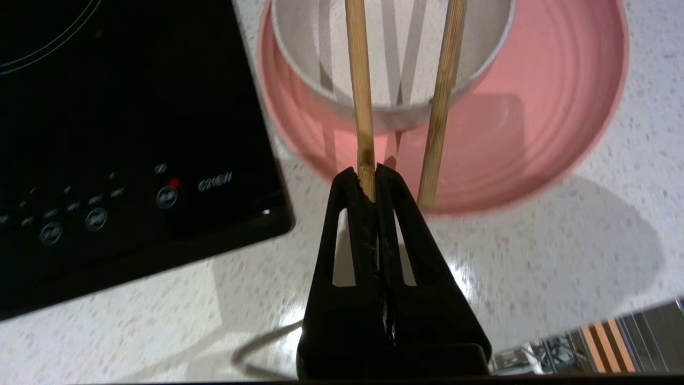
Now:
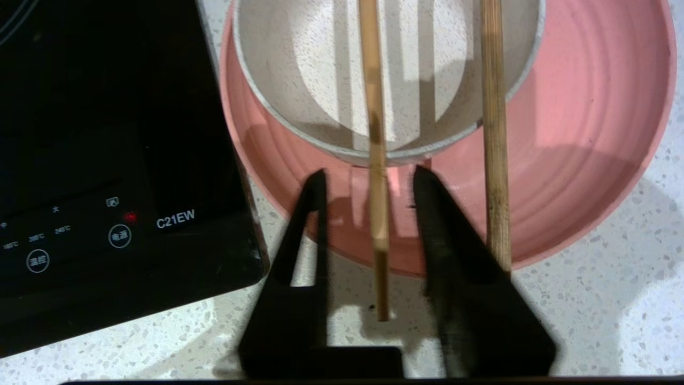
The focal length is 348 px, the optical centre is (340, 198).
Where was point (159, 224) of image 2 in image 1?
[200, 187]
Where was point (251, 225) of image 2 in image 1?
[280, 189]
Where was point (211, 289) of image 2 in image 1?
[245, 240]
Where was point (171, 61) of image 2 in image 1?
[211, 52]
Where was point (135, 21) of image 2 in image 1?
[181, 20]
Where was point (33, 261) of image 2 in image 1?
[91, 220]
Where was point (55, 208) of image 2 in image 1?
[112, 175]
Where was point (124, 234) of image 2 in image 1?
[169, 196]
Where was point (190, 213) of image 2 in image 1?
[228, 175]
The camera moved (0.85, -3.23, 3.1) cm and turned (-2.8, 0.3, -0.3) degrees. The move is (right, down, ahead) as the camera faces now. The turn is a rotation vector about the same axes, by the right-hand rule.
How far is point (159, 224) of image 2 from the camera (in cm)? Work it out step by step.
Match in image 1: (200, 187)
Lens distortion: small
With the camera's turn undone = (200, 187) rotated by (2.8, -0.3, 0.3) degrees = (198, 169)
Disparity in y = 169 − 224 = -55 px
Pixels from centre = 169 − 198 = -29 px
Depth = (focal length × move down − pixels from centre × move ahead) ÷ disparity = (348 × (-3.23) − (-29) × 3.1) ÷ (-55) = (-1124.04 − (-89.9)) ÷ (-55) = -1034.14 ÷ (-55) = 18.8 cm
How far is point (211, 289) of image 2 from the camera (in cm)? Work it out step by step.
Match in image 1: (245, 240)
Lens distortion: small
With the camera's turn undone = (245, 240) rotated by (2.8, -0.3, 0.3) degrees = (243, 222)
Disparity in y = 222 − 289 = -67 px
Pixels from centre = 222 − 198 = 24 px
Depth = (focal length × move down − pixels from centre × move ahead) ÷ disparity = (348 × (-3.23) − 24 × 3.1) ÷ (-67) = (-1124.04 − 74.4) ÷ (-67) = -1198.44 ÷ (-67) = 17.9 cm
